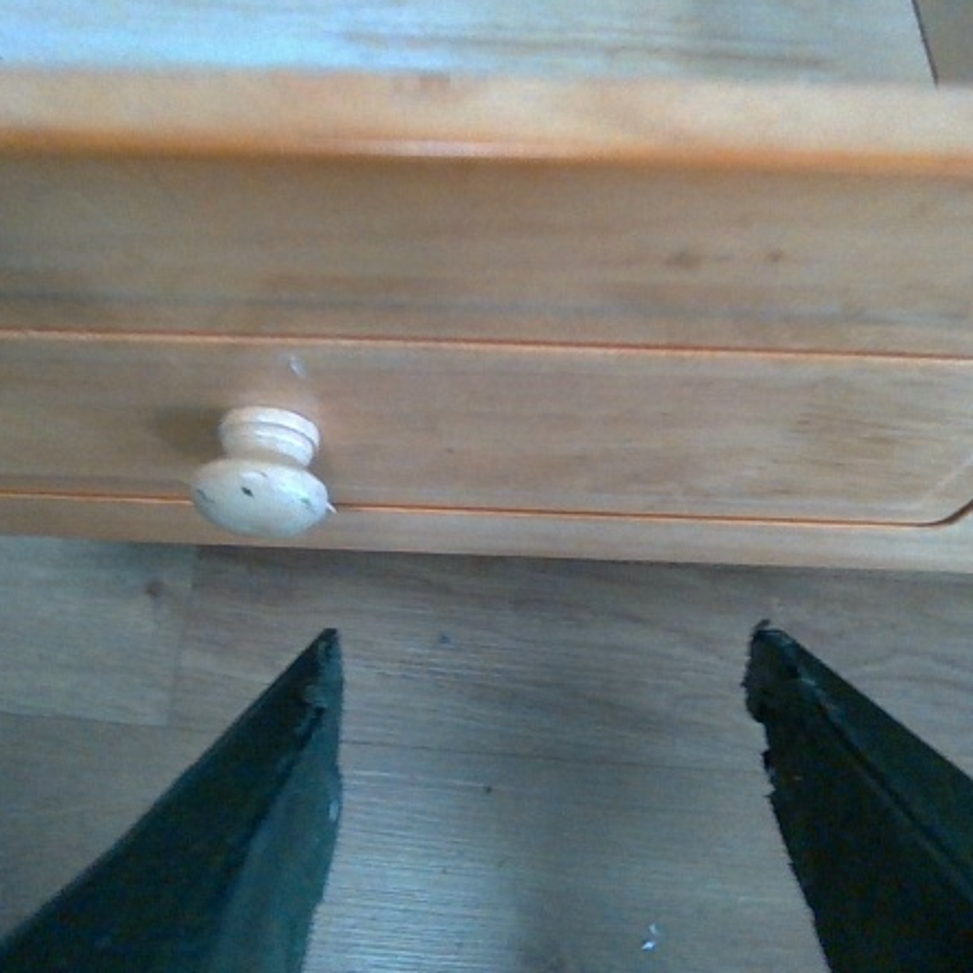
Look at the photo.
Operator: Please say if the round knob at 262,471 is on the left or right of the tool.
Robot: left
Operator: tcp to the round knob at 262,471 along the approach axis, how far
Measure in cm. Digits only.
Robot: 5.3
